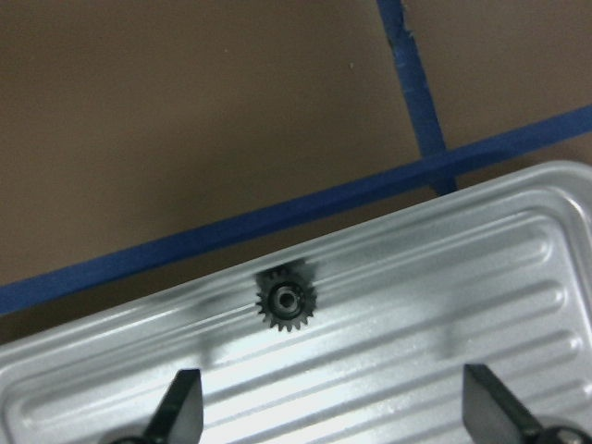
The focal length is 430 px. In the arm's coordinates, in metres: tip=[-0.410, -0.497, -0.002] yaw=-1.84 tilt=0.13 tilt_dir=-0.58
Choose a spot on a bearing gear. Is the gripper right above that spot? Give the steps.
Bearing gear: at (289, 298)
Where the gripper would land: (329, 377)
Offset right in the picture ≈ -0.016 m
Offset up in the picture ≈ 0.030 m
Picture right, in the arm's axes = (cos(yaw), sin(yaw)) = (cos(-1.84), sin(-1.84)) = (-0.266, -0.964)
Picture up, in the arm's axes = (-sin(yaw), cos(yaw)) = (0.964, -0.266)
Move = offset right × picture right + offset up × picture up = -0.016 × (-0.266, -0.964) + 0.030 × (0.964, -0.266) = (0.033, 0.007) m
New position = tip + move = (-0.410, -0.497) + (0.033, 0.007) = (-0.377, -0.490) m
Distance to move = √(0.033² + 0.007²) = 0.034 m
Lined up (within 0.02 m)? 0.034 ≥ 0.02, so no
